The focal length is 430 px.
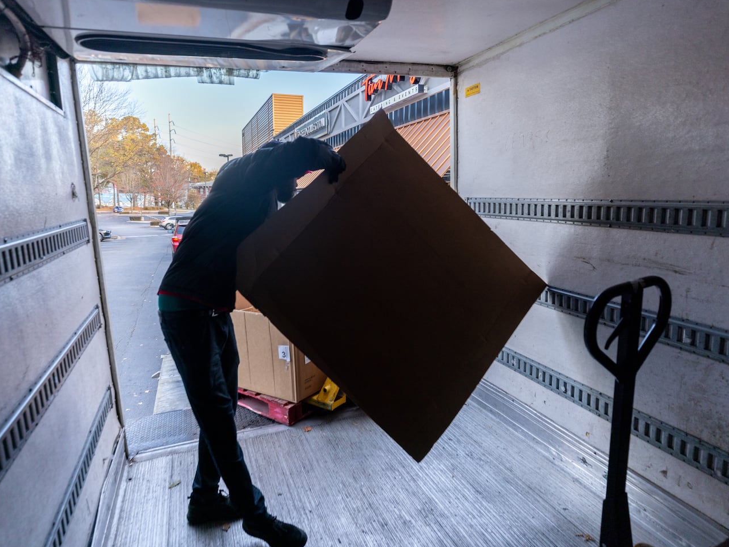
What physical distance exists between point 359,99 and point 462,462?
737 cm

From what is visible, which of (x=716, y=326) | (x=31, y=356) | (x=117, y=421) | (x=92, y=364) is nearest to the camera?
(x=31, y=356)

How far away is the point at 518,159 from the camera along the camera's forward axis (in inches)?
103

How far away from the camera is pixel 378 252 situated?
4.18 feet

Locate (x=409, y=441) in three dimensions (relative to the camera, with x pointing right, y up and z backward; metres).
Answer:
(0.13, -0.49, -1.27)

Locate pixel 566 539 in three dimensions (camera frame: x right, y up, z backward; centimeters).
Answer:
(89, -117, -194)

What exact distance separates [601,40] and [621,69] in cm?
20

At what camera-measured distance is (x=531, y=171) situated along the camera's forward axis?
2511 millimetres

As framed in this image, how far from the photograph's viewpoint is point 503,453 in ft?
8.33

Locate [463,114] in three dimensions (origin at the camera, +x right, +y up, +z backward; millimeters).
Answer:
(702, 1140, -3081)

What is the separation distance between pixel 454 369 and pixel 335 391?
6.06ft

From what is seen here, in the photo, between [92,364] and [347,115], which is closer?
[92,364]

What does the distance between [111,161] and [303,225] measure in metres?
21.9

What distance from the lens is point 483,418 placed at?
2916 millimetres

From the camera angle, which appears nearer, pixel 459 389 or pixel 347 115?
pixel 459 389

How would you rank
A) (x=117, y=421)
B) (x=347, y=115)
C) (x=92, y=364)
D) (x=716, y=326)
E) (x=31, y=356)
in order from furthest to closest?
(x=347, y=115) → (x=117, y=421) → (x=92, y=364) → (x=716, y=326) → (x=31, y=356)

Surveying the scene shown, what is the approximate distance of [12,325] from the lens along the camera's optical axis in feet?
3.88

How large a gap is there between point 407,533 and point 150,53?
7.80 ft

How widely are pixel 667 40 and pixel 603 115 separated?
0.36 meters

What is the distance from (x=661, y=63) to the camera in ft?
5.84

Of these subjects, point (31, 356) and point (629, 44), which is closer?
point (31, 356)

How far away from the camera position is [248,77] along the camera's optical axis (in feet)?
7.87

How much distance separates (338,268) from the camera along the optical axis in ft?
4.00
